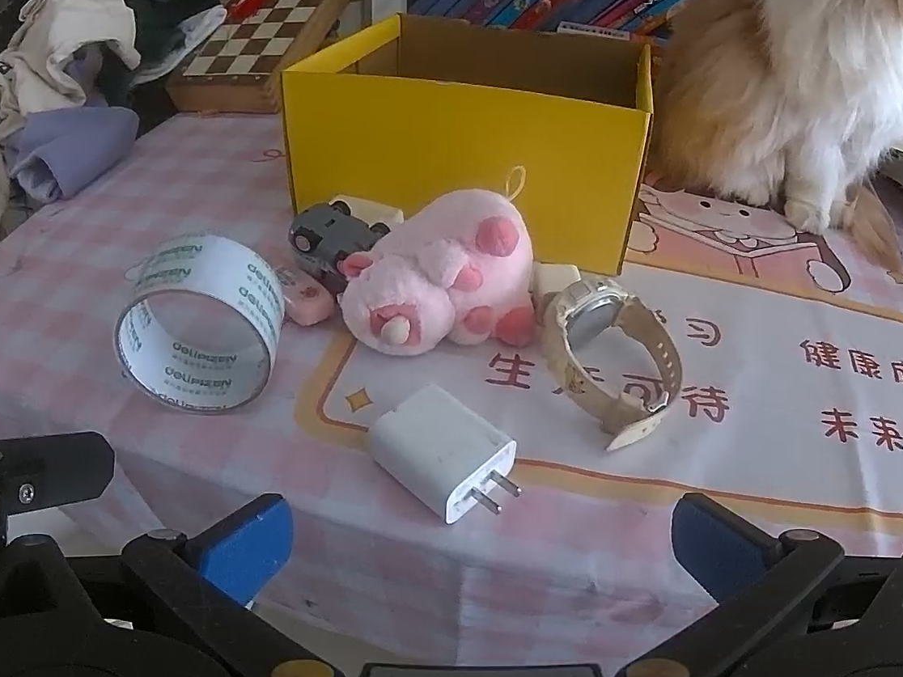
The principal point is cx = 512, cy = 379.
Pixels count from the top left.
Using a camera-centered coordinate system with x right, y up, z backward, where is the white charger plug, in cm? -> (-1.5, -4.0, -25.3)
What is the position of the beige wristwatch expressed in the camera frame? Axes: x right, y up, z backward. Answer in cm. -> (7.7, 0.1, -34.2)
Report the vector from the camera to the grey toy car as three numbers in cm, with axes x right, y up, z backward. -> (-8.7, 7.2, -34.2)
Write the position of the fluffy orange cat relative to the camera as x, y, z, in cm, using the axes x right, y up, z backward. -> (24.5, 23.3, -37.3)
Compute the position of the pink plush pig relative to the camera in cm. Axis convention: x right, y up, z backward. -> (-1.8, 3.7, -30.1)
